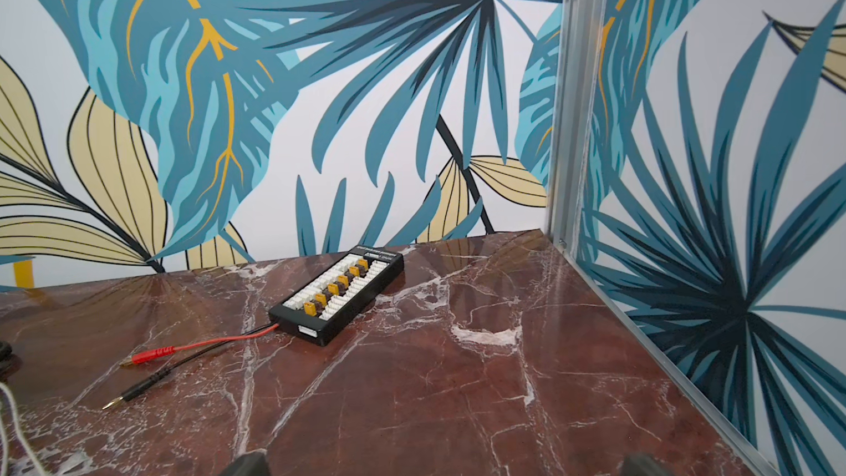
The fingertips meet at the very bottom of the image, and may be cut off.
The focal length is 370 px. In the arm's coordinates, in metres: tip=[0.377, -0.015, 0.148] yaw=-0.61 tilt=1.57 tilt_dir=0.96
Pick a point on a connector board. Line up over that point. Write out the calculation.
Connector board: at (337, 295)
Where the gripper would land: below the image
Gap right in the image ≈ -0.116 m
Gap up in the image ≈ 0.263 m
Image right, in the arm's axes = (cos(yaw), sin(yaw)) = (cos(-0.61), sin(-0.61)) = (0.820, -0.573)
Image up, in the arm's axes = (-sin(yaw), cos(yaw)) = (0.573, 0.820)
Move = gap right · image right + gap up · image up = -0.116 · (0.820, -0.573) + 0.263 · (0.573, 0.820) = (0.056, 0.282) m
New position = tip + move = (0.377, -0.015) + (0.056, 0.282) = (0.433, 0.267) m
Length of the move = √(0.056² + 0.282²) = 0.288 m
Lined up already (within 0.02 m)? 0.288 ≥ 0.02, so no
